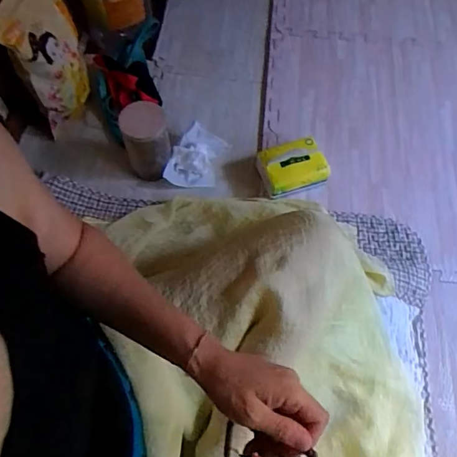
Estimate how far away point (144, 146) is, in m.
0.793
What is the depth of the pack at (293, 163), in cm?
84.6
